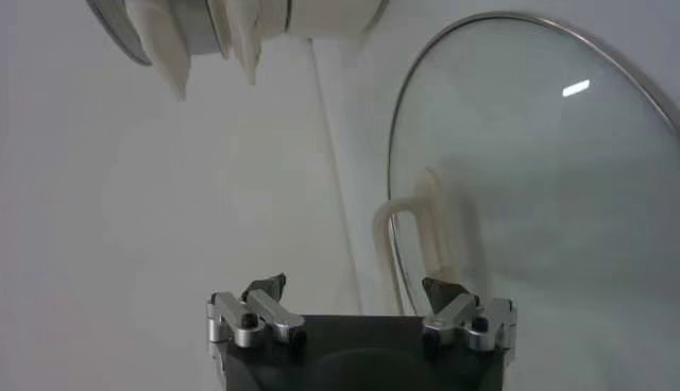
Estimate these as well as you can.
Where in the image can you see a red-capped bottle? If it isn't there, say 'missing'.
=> missing
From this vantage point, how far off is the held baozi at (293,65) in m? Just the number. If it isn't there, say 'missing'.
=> missing
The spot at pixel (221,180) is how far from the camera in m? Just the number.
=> 0.593
